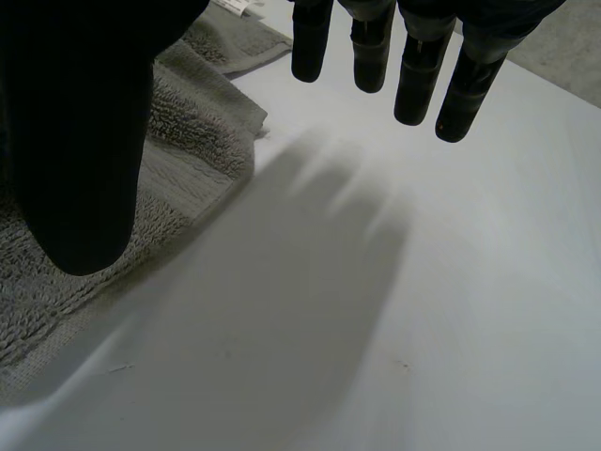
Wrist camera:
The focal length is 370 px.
Estimate the distance from the camera to the spot at <475, 339>. A rough figure will do. Tell me briefly. Approximately 7 inches.
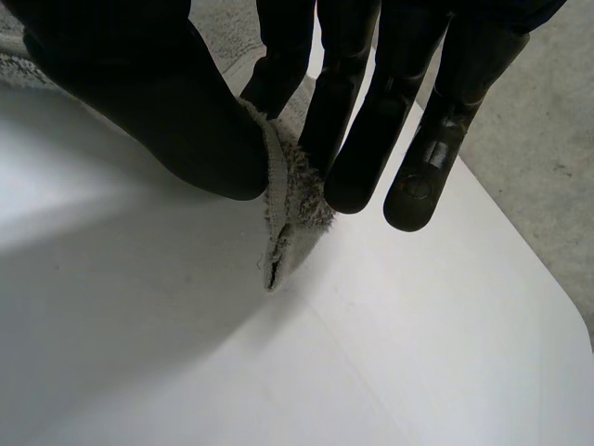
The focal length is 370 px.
Estimate the distance from the camera to the spot at <535, 163>. A rough figure will do. Tell me briefly. Approximately 23 inches.
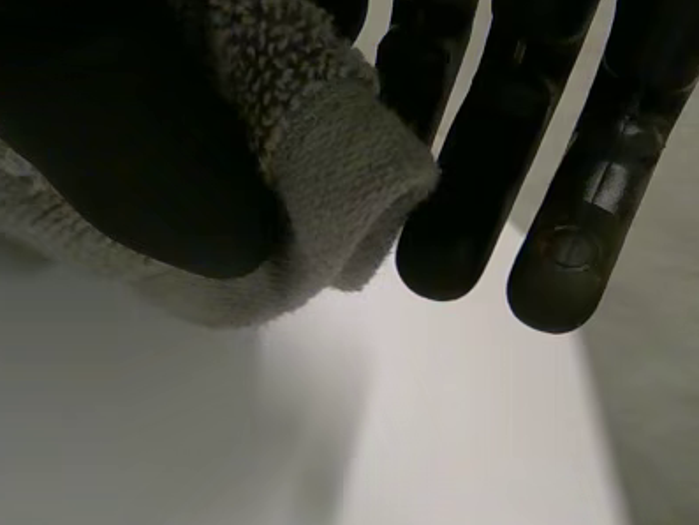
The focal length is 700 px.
Estimate the distance from the camera to the spot at <479, 425>. A rough figure will do. Tell me briefly. Approximately 11 inches.
